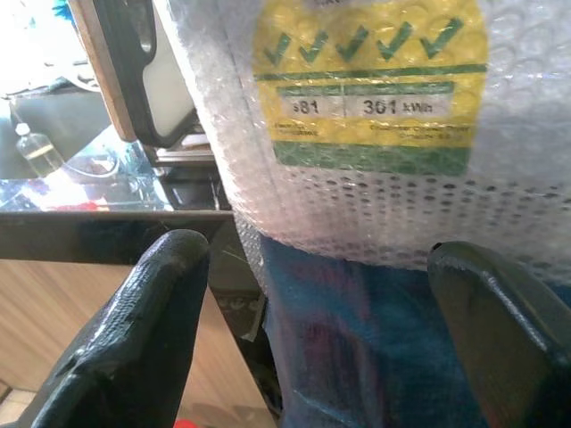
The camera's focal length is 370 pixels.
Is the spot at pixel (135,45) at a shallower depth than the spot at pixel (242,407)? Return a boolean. true
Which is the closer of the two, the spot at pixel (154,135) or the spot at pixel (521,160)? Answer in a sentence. Depth-wise, of the spot at pixel (154,135) and the spot at pixel (521,160), the nearer is the spot at pixel (521,160).
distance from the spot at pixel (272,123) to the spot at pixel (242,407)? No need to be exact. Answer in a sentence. A straight line from the spot at pixel (272,123) to the spot at pixel (242,407) would be 30 inches long.
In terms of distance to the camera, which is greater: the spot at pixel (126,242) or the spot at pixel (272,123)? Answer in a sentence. Seen from the camera, of the spot at pixel (126,242) and the spot at pixel (272,123) the further one is the spot at pixel (126,242).
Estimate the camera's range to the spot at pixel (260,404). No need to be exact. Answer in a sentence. The z-distance from the camera to the spot at pixel (260,404) is 29 inches.
